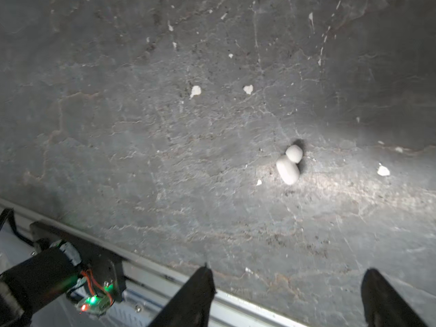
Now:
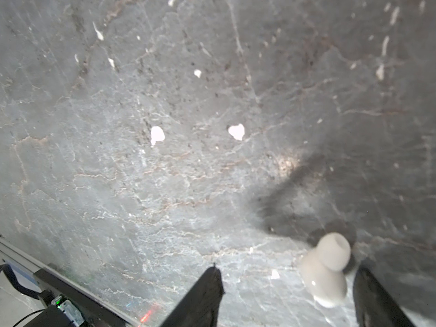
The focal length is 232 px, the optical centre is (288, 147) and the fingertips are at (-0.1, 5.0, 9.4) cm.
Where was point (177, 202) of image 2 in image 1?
[200, 137]
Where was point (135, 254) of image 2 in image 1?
[153, 186]
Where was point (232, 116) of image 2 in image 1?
[247, 80]
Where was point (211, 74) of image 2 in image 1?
[238, 56]
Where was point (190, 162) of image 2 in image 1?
[215, 108]
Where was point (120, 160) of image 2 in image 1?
[162, 109]
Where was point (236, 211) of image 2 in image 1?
[240, 140]
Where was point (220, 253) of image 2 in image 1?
[224, 172]
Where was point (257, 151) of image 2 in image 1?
[258, 100]
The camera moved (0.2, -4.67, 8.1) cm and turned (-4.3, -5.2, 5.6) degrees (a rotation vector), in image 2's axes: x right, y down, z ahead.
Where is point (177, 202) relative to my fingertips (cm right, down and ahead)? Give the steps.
In image 1: (200, 137)
Lens distortion: small, but non-square pixels can throw off triangulation
Depth by eye ≈ 13.3 cm
Right of the camera ≈ -6.4 cm
Down from the camera ≈ 3.0 cm
From the fingertips = (right, down, depth) - fingertips = (-6.4, 3.0, 13.3) - (-0.1, 5.0, 9.4) = (-6.3, -2.0, 3.9) cm
Is that point where the fingertips would close? no
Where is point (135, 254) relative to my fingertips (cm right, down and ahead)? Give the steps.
In image 1: (153, 186)
Lens distortion: small
With the camera's turn undone = (153, 186) rotated by (4.3, 5.2, -5.6) degrees = (184, 178)
Parallax in y = 178 - 254 = -76 px
Pixels from centre = 178 - 147 = 31 px
Depth = (focal length · move down - pixels from centre · move ahead) / parallax = (232 · (-4.67) - 31 · 8.1) / (-76) = (-1083.44 - 251.1) / (-76) = -1334.54 / (-76) = 17.6 cm
Right of the camera ≈ -11.7 cm
Down from the camera ≈ 7.6 cm
From the fingertips = (right, down, depth) - fingertips = (-11.7, 7.6, 17.6) - (-0.1, 5.0, 9.4) = (-11.6, 2.6, 8.2) cm
Is that point where the fingertips would close? no
